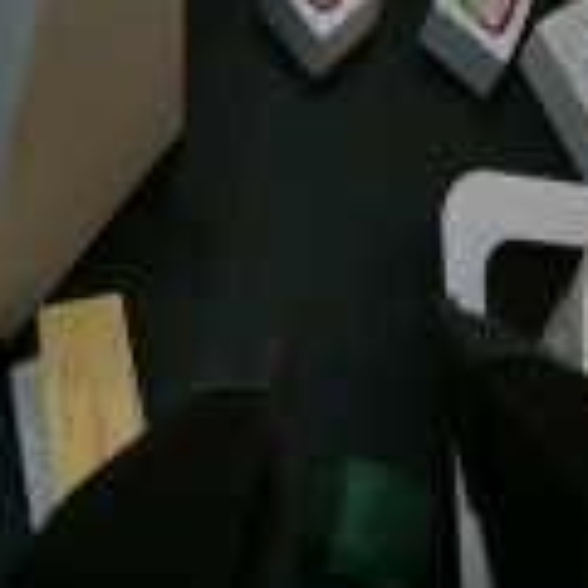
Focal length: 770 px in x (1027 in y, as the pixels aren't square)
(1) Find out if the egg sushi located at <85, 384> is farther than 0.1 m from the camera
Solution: Yes
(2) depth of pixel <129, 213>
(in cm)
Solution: I'd estimate 26.9 cm.
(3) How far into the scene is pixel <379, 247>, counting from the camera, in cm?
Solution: Roughly 27.6 cm.
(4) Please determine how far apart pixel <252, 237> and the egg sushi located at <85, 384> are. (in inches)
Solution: Roughly 2.9 in in a straight line.
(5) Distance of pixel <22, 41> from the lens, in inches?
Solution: Roughly 7.2 in.
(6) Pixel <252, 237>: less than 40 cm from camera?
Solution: Yes
